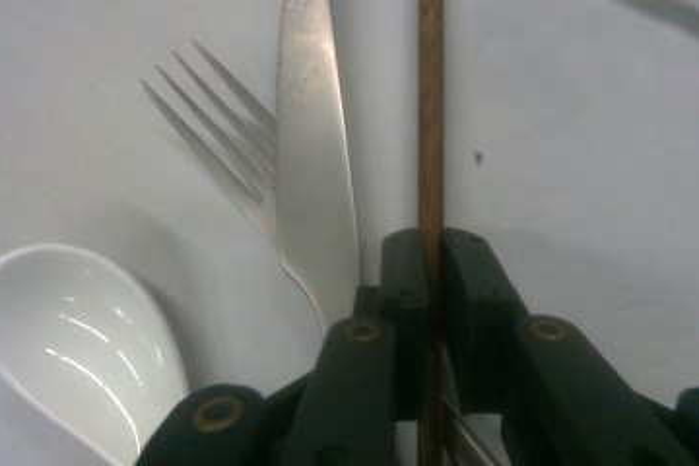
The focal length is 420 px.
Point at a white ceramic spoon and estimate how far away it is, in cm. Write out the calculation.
Pixel: (78, 340)
Edges: (33, 401), (129, 277)
Span in the image = √((129 − 33)² + (401 − 277)²) = 157 px
Real span ≈ 4.1 cm
Distance from the camera = focal length × real span / span in the image = 420 × 4.1 / 157 = 11.0 cm
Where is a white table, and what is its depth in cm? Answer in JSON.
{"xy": [612, 146], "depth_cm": 11.1}
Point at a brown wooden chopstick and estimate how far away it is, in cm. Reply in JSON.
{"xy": [430, 117], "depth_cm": 10.9}
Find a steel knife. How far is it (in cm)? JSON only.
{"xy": [315, 166], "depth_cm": 10.8}
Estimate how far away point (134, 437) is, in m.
0.106
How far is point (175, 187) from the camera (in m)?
0.124
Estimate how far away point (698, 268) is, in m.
0.105
